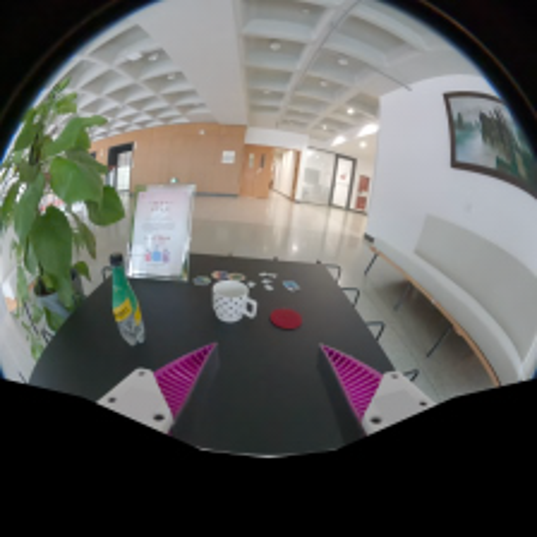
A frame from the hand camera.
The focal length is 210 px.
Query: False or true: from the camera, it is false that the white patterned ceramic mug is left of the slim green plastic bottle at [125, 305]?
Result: true
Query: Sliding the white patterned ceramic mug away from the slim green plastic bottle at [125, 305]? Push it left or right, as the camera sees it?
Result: right
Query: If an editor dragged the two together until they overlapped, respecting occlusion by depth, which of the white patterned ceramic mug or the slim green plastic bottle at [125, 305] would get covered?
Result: the white patterned ceramic mug
